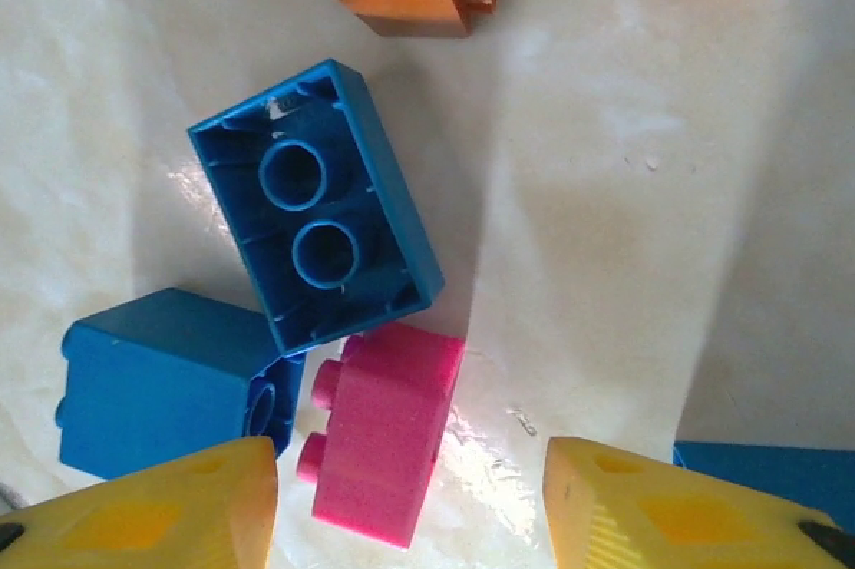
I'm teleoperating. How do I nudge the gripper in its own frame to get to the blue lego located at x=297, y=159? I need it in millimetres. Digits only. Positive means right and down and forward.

-22, -40, 41

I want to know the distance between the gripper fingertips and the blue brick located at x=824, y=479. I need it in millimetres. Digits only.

81

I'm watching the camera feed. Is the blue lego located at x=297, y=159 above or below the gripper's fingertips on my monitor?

above

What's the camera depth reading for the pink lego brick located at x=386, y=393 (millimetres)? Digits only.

98

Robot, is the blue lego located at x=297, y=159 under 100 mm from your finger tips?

yes

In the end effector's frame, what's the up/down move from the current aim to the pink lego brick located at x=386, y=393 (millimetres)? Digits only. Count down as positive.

-7

